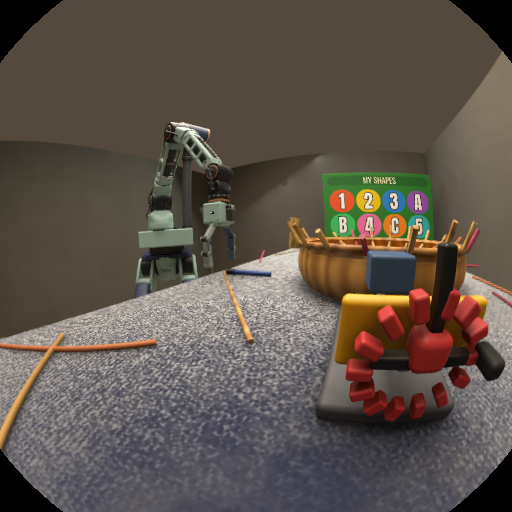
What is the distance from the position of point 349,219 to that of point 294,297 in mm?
1766

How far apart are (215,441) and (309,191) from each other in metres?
2.517

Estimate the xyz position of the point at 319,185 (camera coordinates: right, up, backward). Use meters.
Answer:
(0.800, 0.889, -2.237)

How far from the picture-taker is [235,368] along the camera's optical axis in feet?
0.540

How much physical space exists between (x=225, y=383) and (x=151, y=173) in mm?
2582

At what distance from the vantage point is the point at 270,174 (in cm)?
250.6

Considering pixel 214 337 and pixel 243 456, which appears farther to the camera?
pixel 214 337

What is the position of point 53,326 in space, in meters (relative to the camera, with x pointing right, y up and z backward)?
(-0.338, -0.118, -0.178)

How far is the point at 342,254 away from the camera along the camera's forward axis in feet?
0.965

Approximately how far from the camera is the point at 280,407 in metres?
0.114

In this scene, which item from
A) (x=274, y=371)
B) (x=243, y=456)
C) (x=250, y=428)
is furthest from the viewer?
(x=274, y=371)

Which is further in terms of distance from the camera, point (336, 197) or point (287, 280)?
point (336, 197)

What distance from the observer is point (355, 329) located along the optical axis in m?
0.090

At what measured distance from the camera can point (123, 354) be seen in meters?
0.165

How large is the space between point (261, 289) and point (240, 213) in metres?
2.479

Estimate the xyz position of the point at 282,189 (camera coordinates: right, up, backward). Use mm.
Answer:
(354, 888, -2462)

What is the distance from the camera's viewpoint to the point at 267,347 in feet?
0.660

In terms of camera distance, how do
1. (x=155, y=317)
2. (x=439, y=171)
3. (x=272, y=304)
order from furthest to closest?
(x=439, y=171) > (x=272, y=304) > (x=155, y=317)

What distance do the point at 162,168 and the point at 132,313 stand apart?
0.679 m

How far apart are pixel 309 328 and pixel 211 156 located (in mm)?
547

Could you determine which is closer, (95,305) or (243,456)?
(243,456)

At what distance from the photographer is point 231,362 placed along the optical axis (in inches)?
6.87

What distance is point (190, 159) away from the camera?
96.8cm
